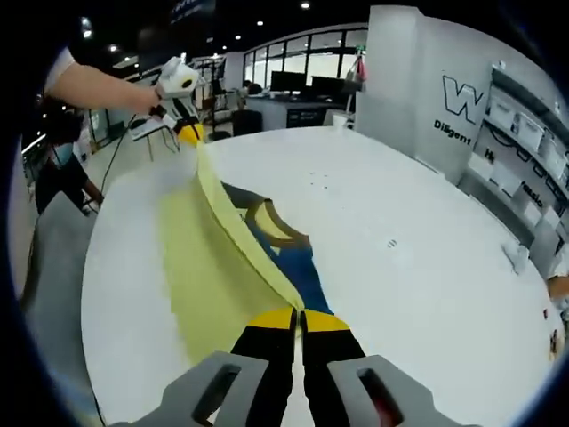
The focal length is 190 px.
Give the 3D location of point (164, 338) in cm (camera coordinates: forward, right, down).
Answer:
(16.3, -16.7, 14.8)

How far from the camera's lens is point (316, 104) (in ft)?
6.55

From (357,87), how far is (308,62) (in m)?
2.30

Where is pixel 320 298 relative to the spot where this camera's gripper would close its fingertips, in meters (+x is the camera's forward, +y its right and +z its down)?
(0.101, 0.021, 0.043)

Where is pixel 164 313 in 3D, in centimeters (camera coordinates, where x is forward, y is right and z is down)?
(18.9, -17.7, 12.3)

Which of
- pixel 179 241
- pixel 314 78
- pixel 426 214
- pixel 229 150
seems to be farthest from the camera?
pixel 314 78

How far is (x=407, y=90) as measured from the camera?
60.56 inches

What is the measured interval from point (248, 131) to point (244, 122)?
0.16 meters

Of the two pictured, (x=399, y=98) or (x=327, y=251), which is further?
(x=399, y=98)

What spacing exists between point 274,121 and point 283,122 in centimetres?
18.7

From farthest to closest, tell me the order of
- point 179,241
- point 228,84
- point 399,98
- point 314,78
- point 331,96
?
point 228,84 > point 314,78 > point 331,96 > point 399,98 > point 179,241

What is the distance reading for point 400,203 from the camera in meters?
0.42

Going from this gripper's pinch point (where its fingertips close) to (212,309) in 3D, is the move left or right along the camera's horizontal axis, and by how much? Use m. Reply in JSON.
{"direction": "left", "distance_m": 0.118}

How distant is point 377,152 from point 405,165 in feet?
0.43

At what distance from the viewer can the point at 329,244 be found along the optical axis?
0.31 m

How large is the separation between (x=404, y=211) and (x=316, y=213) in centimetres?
22.6

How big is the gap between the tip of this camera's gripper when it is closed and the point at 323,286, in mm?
128

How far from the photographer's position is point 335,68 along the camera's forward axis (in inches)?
107.19

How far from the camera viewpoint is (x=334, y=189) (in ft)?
1.43

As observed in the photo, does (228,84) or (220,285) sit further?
(228,84)

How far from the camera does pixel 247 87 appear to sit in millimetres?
3751

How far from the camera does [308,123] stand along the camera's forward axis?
213.6 centimetres

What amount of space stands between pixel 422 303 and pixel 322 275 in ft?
0.56

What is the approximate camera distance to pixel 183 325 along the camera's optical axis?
0.601ft

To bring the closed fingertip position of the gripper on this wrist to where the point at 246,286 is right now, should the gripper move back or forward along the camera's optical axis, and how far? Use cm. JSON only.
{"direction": "forward", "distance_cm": 10.8}

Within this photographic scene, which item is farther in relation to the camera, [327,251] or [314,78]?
[314,78]

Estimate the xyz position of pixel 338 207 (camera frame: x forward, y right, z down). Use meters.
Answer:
(0.384, 0.089, -0.031)
